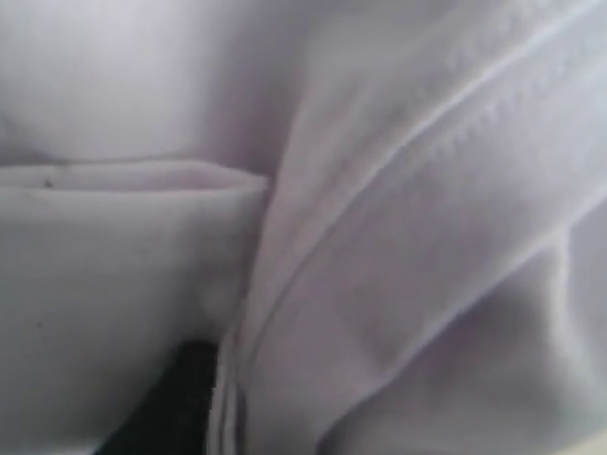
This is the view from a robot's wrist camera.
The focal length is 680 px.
I need to center on the cloth at 377,145. Shift left or right?
=> right
